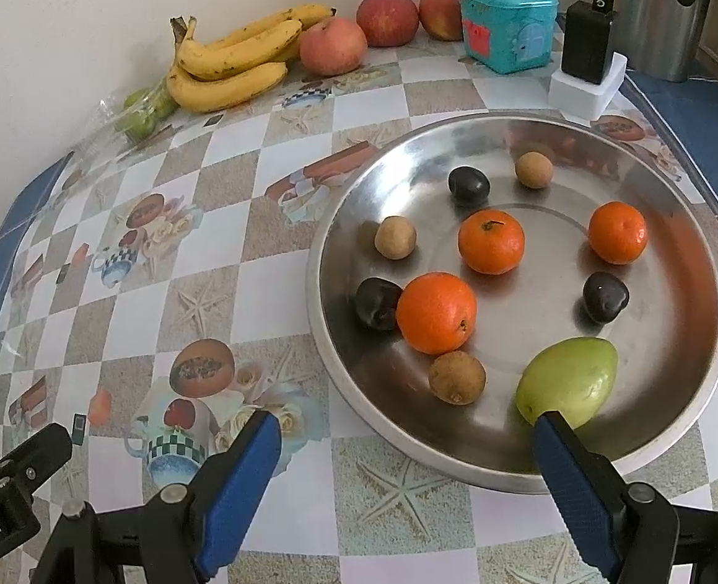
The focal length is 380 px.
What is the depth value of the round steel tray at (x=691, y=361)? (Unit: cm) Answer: 13.5 cm.
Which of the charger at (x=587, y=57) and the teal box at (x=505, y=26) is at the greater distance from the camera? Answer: The teal box.
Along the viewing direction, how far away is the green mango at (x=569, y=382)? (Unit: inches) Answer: 5.5 in.
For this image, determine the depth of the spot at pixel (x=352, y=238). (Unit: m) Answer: 0.225 m.
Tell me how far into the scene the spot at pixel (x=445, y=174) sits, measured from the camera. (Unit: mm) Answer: 249 mm.
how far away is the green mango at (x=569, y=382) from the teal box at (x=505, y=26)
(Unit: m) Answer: 0.313 m.
